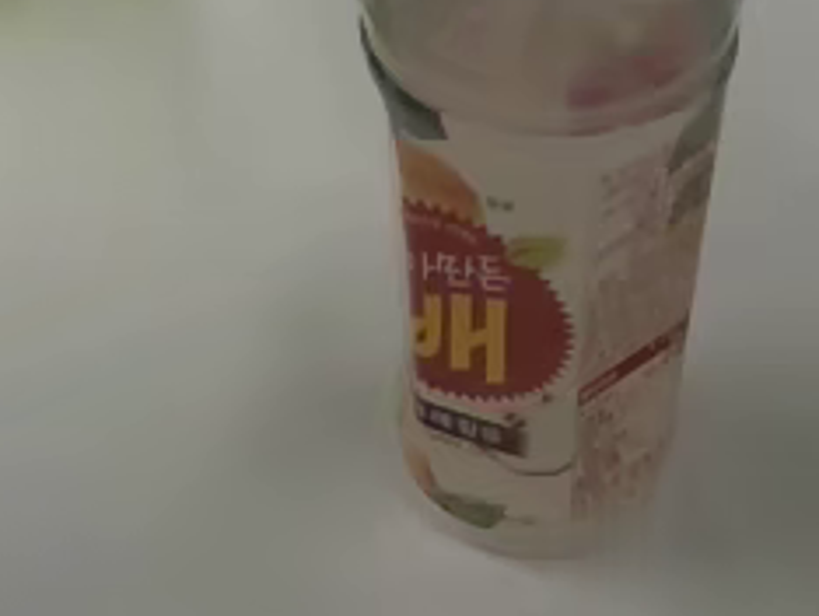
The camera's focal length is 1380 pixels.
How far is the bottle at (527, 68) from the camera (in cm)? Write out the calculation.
Real span ≈ 6.1 cm
Endpoints: (378, 83), (733, 49)
Span in the image = √((733 − 378)² + (83 − 49)²) = 357 px
Depth = focal length × real span / span in the image = 1380 × 6.1 / 357 = 23.6 cm
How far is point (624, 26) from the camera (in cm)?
22.0
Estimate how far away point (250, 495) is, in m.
0.343
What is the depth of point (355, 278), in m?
0.391
